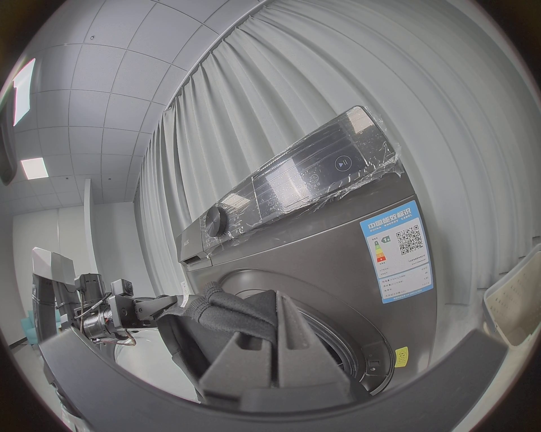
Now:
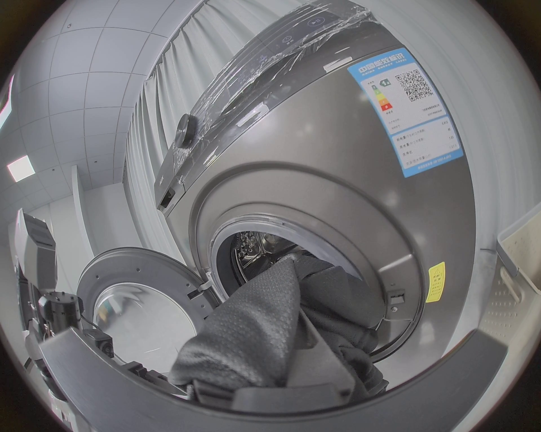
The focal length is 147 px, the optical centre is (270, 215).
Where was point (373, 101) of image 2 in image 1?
[372, 254]
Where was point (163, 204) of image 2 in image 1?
[186, 261]
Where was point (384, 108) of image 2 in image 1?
[379, 260]
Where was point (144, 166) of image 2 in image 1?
[158, 196]
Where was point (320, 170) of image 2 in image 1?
[325, 290]
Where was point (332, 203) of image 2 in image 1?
[331, 308]
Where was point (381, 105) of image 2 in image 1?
[377, 258]
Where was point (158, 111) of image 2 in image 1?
[175, 146]
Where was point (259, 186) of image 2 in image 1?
[279, 285]
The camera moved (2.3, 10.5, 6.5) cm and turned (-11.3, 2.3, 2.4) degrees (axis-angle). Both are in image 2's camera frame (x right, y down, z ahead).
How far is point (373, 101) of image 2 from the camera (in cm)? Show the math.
Same point in image 1: (372, 254)
Lens distortion: too large to triangulate
Depth ≈ 8.7 cm
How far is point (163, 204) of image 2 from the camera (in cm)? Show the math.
Same point in image 1: (186, 261)
Lens distortion: too large to triangulate
Depth ≈ 35.1 cm
